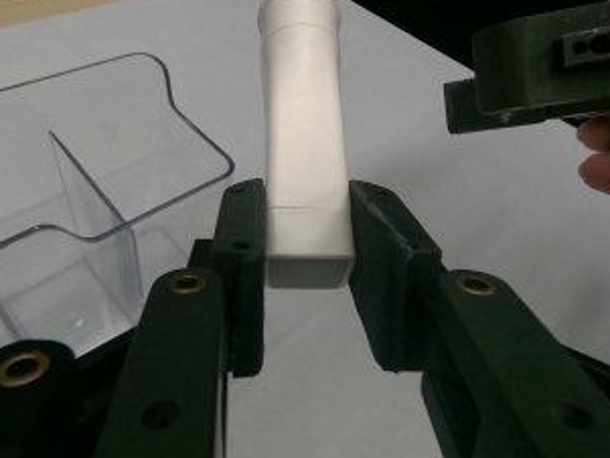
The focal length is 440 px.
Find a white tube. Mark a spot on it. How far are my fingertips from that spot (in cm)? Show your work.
Where the fingertips would meet: pixel (315, 222), depth ≈ 11.2 cm
White tube: pixel (309, 230), depth ≈ 9.1 cm
Ahead = object depth - fingertip depth = 9.1 - 11.2 = -2.1 cm
Right of the fingertips ≈ -0.3 cm
Down from the fingertips ≈ 0.1 cm
Total distance = sqrt(ahead^2 + right^2 + down^2) = sqrt((-2.1)^2 + (-0.3)^2 + 0.1^2) = 2.1 cm
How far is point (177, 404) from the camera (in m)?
0.046
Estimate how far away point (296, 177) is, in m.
0.095
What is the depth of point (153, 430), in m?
0.044
